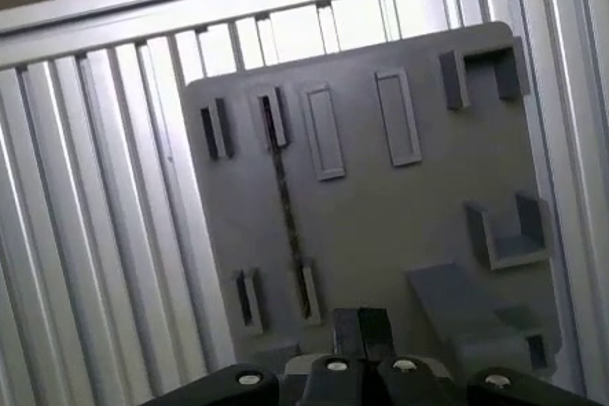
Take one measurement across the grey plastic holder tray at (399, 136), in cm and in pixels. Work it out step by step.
Real size ≈ 19.9 cm
Opposite edges: (214, 254), (534, 195)
Apparent size = √((534 − 214)² + (254 − 195)²) = 325 px
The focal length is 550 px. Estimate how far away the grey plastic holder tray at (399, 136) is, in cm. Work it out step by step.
Depth = focal length × real size ÷ apparent size = 550 × 19.9 ÷ 325 = 33.7 cm
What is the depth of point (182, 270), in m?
0.35
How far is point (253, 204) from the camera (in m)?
0.34
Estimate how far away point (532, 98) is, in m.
0.34
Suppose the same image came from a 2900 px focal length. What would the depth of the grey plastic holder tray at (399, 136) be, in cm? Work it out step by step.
Depth = focal length × real size ÷ apparent size = 2900 × 19.9 ÷ 325 = 177.6 cm
